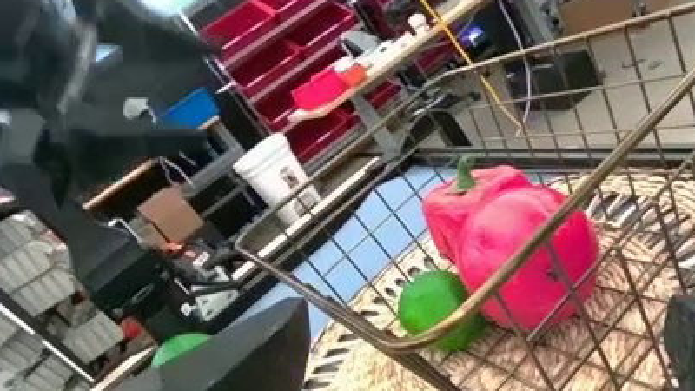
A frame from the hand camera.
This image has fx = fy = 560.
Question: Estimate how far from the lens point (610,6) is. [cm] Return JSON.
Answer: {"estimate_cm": 322.6}

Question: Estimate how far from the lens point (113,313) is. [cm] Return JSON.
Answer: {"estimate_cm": 64.8}

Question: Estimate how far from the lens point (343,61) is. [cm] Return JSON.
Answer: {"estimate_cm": 260.2}

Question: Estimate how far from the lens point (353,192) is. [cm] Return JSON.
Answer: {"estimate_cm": 77.1}

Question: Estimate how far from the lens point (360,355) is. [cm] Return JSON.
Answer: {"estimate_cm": 42.1}

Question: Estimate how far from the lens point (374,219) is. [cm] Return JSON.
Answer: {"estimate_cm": 66.7}

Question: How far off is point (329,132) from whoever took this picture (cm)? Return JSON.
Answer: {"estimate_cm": 402.6}

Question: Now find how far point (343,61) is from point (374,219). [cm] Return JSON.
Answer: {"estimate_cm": 203.6}

